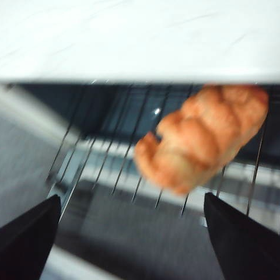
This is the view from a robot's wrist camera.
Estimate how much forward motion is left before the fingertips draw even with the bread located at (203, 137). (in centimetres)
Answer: I'd say 6 cm.
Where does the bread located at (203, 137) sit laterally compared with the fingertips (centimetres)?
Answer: Estimate: 5 cm to the right.
